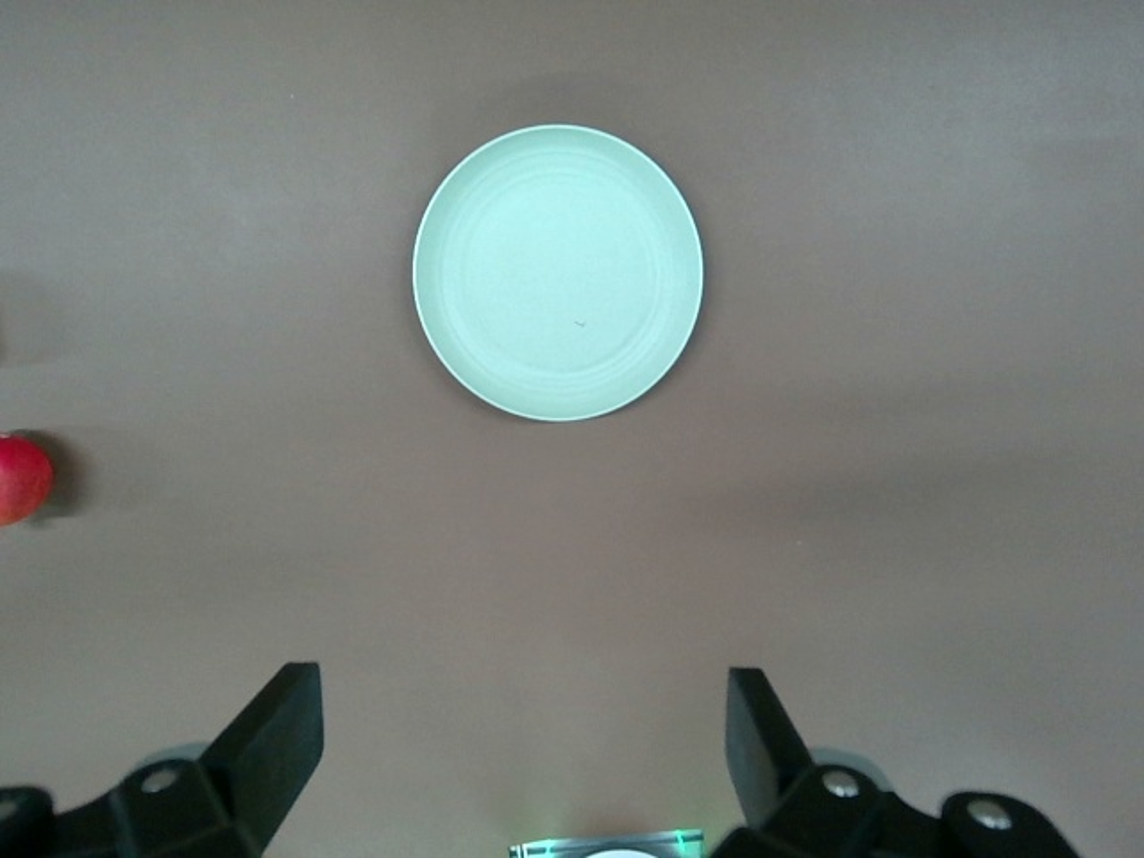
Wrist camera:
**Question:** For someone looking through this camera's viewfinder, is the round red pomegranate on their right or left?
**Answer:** left

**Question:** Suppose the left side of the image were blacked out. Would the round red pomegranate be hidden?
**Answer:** yes

